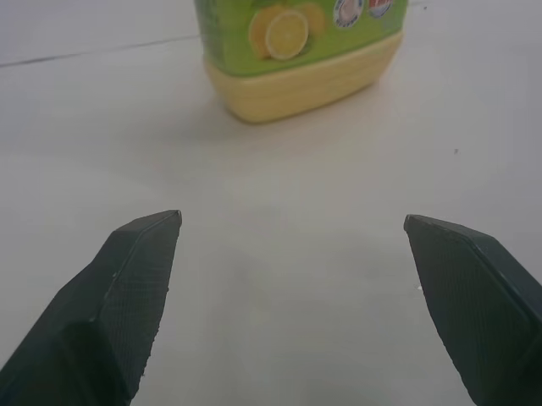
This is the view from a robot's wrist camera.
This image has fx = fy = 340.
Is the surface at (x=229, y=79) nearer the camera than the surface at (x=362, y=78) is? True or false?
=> True
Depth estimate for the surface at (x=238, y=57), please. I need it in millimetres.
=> 167 mm
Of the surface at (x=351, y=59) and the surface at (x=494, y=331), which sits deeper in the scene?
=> The surface at (x=351, y=59)
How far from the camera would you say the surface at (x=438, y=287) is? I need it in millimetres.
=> 82 mm
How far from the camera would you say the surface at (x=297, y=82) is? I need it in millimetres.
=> 185 mm
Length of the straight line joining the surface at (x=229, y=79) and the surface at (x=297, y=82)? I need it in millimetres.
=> 37 mm
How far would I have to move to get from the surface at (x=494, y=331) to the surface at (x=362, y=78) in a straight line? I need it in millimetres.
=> 177 mm
